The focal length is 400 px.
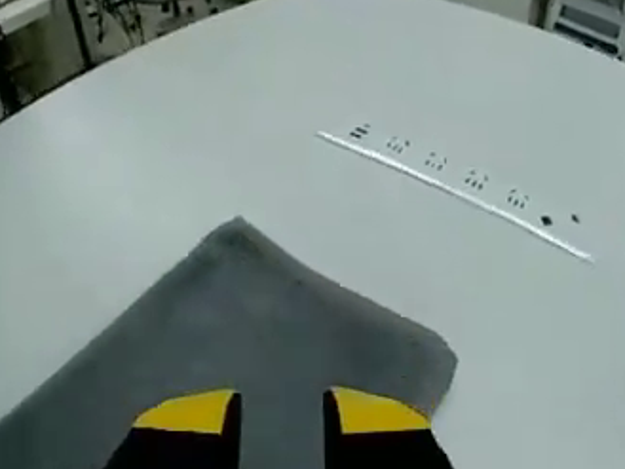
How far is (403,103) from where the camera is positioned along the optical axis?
43.2 centimetres

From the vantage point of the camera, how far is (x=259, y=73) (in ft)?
1.646

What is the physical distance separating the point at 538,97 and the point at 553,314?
0.336 metres

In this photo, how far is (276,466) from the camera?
0.189m

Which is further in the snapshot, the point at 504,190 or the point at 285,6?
the point at 285,6

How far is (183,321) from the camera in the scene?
24.4 centimetres

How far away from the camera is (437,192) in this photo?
1.082ft

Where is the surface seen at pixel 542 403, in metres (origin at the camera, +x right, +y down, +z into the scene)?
(0.143, 0.104, 0.202)

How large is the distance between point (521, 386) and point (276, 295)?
0.552 feet

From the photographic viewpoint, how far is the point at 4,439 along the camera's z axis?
0.179m

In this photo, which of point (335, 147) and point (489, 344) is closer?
point (489, 344)

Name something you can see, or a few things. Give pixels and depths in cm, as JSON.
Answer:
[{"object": "towel", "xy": [211, 321], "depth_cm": 24.4}]

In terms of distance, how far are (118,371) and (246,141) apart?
25.4 cm

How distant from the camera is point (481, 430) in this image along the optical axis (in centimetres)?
19.6

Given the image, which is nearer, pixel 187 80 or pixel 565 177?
pixel 565 177

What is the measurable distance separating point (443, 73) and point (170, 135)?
360 mm

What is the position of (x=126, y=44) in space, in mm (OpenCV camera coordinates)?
(-1518, -1586, 2811)

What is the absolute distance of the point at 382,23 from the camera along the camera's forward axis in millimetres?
632
